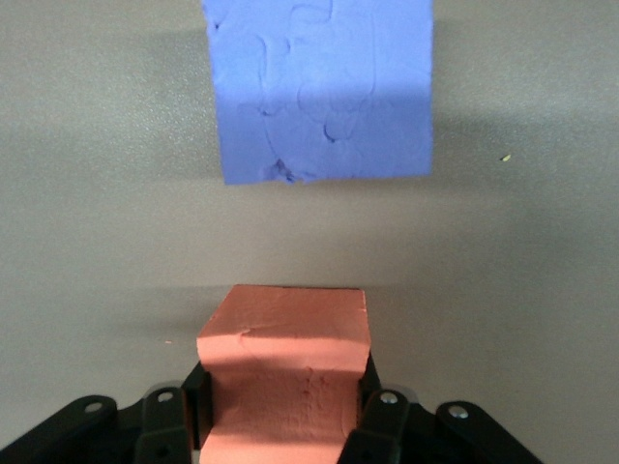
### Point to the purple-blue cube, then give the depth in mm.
x=319, y=92, 104 mm

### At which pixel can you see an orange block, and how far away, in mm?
x=285, y=353, 133 mm

